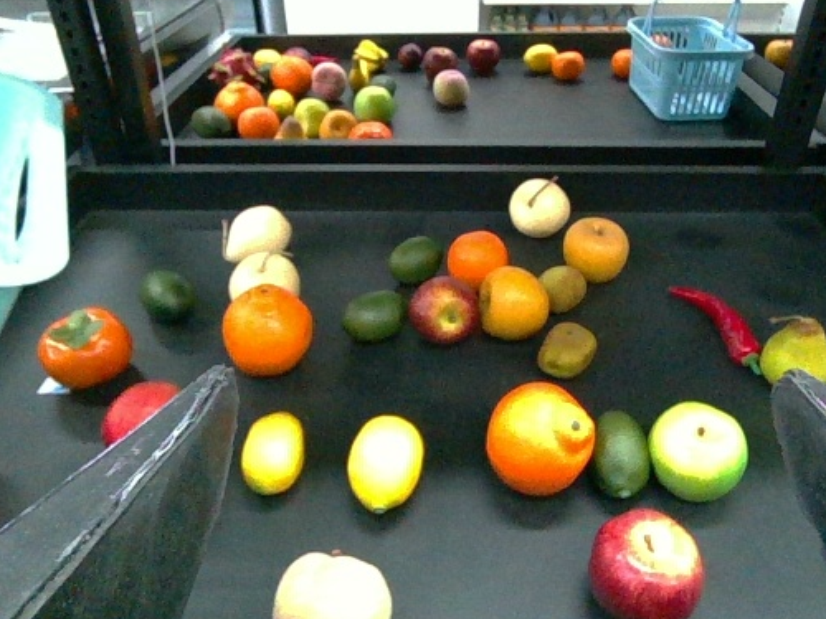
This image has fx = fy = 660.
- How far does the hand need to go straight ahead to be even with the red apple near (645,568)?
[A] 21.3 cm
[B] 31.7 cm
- [A]
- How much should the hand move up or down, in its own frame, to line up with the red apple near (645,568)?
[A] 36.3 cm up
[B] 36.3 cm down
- [B]
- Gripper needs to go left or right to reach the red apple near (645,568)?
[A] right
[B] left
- [A]
